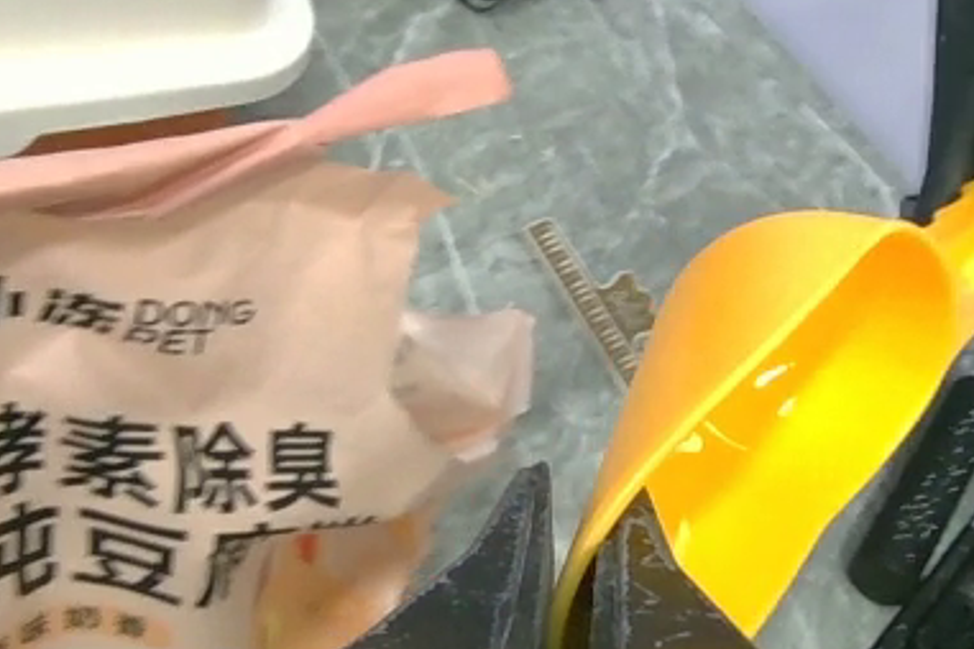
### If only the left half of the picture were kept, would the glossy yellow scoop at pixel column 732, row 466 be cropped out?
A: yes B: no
A

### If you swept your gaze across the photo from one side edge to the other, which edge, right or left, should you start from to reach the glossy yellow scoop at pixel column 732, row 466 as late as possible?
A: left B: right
A

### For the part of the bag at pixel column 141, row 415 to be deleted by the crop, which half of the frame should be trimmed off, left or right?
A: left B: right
A

